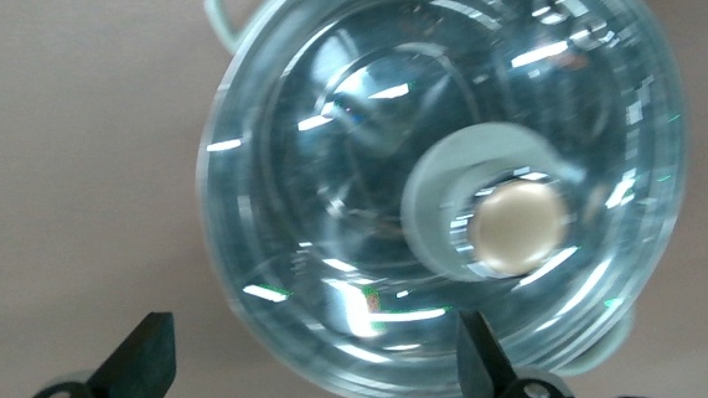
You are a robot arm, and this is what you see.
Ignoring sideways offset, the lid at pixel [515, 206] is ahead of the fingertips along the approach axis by 1.5 cm.
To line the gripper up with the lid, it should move 7.2 cm to the right and 3.7 cm up.
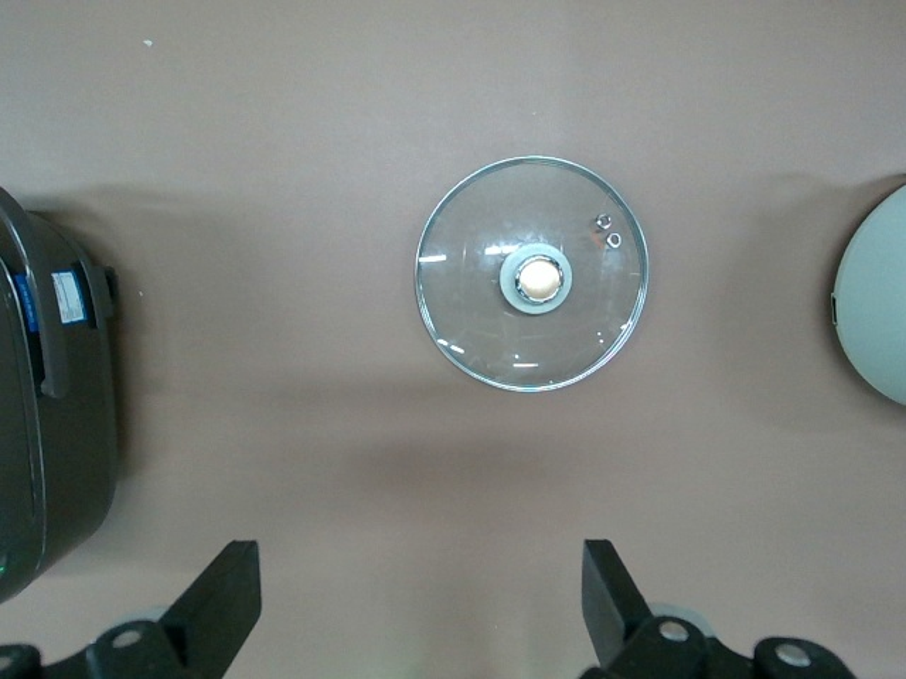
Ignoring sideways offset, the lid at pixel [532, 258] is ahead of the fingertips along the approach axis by 36.1 cm.
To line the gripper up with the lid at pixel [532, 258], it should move 8.0 cm to the right and 11.3 cm up.
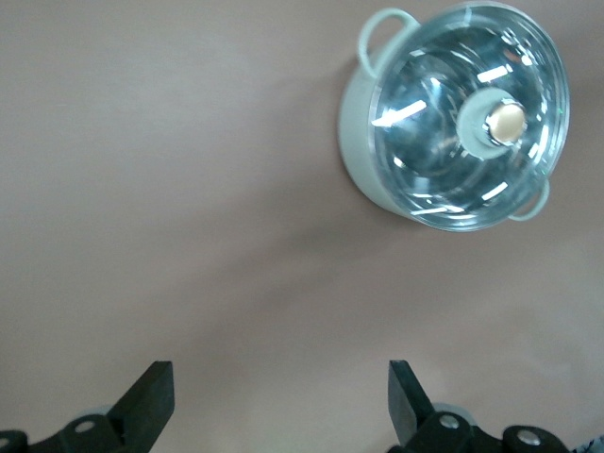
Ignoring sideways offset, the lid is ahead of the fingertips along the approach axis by 21.0 cm.
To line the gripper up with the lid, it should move 17.2 cm to the right and 15.6 cm up.
